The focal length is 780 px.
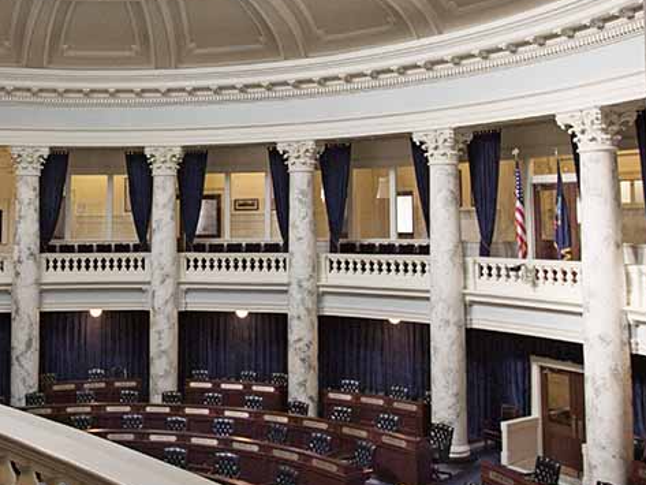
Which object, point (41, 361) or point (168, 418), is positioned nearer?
point (168, 418)

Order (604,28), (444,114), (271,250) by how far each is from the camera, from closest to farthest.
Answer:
(604,28)
(444,114)
(271,250)

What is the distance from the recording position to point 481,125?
1450 cm

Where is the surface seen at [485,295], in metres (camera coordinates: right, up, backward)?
(2.84, -0.92, -14.95)

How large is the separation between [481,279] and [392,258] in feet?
6.34

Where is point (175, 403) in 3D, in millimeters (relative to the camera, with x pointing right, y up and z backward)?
(-3070, -3295, -16115)

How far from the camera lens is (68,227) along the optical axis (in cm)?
1976

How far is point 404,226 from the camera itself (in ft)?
65.3

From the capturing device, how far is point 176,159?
56.3ft

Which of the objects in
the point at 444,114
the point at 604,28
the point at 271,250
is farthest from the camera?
the point at 271,250

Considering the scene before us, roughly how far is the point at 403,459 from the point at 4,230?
14.0 metres

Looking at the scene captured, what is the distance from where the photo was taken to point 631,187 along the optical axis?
61.6ft

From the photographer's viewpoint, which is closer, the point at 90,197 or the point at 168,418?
the point at 168,418

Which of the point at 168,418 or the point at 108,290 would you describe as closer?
the point at 168,418

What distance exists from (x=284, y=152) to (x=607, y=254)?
274 inches

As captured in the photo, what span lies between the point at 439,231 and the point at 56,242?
931 cm

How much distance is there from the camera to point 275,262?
57.2 ft

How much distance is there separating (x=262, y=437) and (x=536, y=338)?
5.62m

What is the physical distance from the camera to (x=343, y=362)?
18.2 meters

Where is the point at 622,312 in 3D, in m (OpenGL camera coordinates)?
(4.32, -0.98, -12.60)

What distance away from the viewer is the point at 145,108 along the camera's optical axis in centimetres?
1701

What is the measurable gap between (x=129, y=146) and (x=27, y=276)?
364 cm

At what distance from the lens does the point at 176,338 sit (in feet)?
56.6
